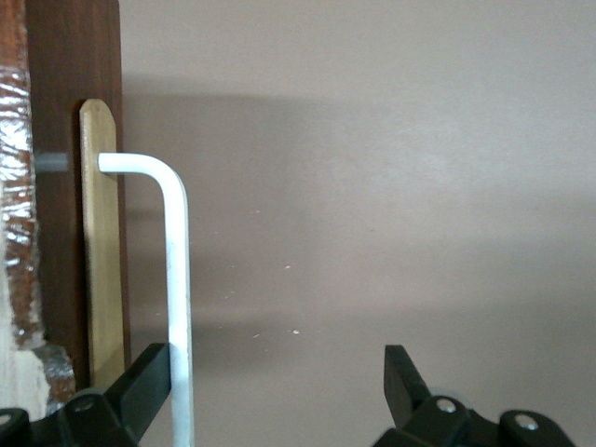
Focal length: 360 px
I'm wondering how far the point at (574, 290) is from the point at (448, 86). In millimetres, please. The distance is about 211 mm.
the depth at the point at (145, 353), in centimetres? Maybe 13.8 cm.
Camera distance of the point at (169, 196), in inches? The depth is 5.2 in.
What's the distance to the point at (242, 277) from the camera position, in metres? Around 0.291 m.
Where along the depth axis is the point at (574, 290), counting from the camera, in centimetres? Close to 31.6 cm.
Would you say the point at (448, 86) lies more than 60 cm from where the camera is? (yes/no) No.
